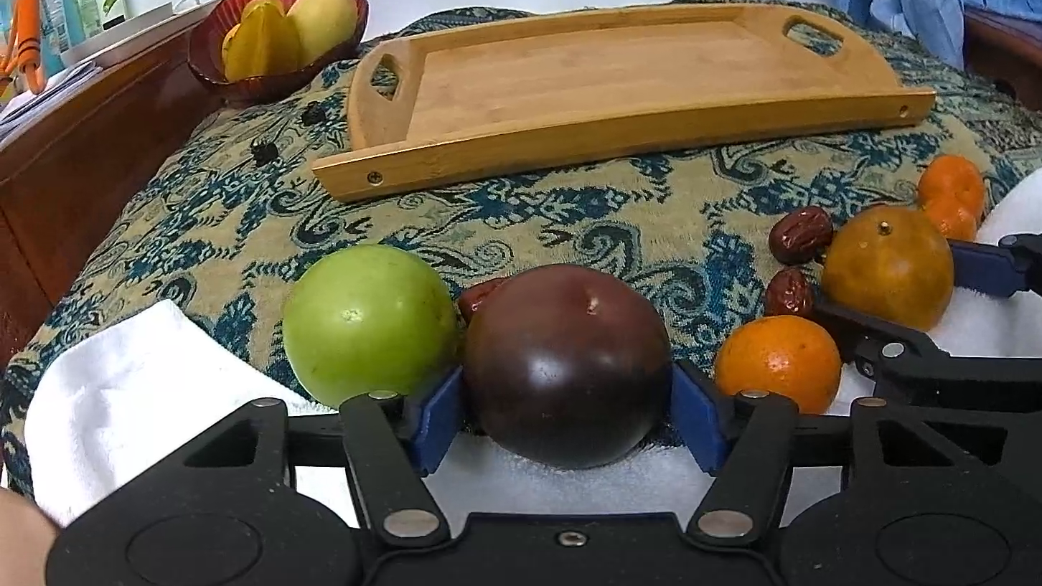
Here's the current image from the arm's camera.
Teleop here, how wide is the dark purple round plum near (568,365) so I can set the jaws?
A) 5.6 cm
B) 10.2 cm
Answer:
A
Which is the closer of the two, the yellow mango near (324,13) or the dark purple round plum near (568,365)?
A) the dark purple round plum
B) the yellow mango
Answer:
A
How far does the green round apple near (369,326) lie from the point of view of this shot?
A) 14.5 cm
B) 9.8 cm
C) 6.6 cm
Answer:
A
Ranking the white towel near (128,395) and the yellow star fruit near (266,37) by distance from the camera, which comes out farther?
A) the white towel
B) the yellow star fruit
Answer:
B
